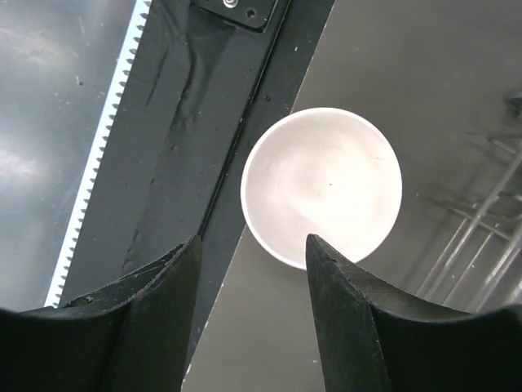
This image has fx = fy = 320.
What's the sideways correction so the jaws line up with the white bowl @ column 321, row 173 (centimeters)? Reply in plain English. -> In the left-right direction, the white bowl is displaced from the claw by 5.7cm to the right.
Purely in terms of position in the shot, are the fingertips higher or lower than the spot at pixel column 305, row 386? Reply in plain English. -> In the shot, the fingertips appear higher than the spot at pixel column 305, row 386.
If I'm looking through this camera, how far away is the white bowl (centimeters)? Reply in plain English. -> The picture puts the white bowl at a depth of 27.7cm.
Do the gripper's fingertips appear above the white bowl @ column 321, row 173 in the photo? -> No.
